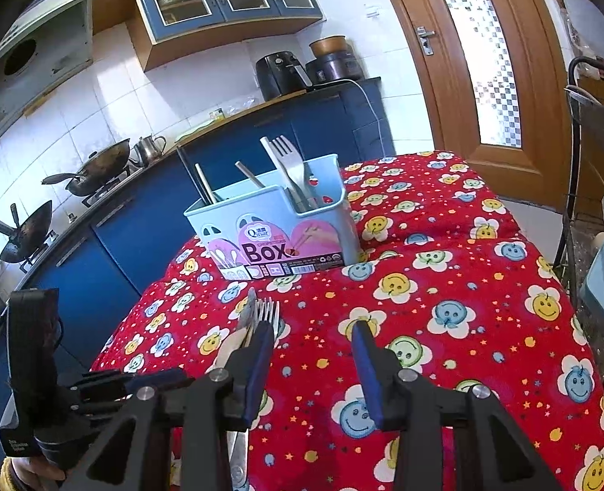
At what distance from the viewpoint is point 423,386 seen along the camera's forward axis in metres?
0.066

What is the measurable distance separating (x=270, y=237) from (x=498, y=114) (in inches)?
55.82

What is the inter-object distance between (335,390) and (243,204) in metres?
0.193

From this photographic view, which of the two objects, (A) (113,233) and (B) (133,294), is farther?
(B) (133,294)

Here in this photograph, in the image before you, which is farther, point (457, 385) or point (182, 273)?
point (182, 273)

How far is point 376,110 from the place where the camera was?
134.6cm

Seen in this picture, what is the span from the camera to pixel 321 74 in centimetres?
125.5

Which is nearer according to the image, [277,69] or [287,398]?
[287,398]

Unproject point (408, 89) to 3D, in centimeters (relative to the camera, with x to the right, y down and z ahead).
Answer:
(61.5, -93.4, 120.3)

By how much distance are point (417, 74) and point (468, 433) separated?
158.7 centimetres

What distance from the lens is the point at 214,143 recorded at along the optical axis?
0.806 m

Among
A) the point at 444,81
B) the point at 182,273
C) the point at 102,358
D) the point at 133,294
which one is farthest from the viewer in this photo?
the point at 444,81

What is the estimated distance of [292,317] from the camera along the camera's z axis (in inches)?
9.28

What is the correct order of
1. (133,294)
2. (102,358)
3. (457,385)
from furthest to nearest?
(133,294)
(102,358)
(457,385)

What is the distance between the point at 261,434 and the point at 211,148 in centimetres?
86.2

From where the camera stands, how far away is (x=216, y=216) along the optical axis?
10.83 inches

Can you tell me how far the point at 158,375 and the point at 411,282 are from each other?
0.782 feet

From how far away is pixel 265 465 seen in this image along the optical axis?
0.400 ft

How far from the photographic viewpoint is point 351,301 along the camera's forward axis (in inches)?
8.80

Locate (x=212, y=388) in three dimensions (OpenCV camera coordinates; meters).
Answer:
(-0.029, 0.045, 0.068)

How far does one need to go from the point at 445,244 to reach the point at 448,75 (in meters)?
1.331

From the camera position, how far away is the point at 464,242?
0.240 metres

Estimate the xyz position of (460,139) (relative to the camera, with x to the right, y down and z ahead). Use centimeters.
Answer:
(90.0, -63.2, 116.4)
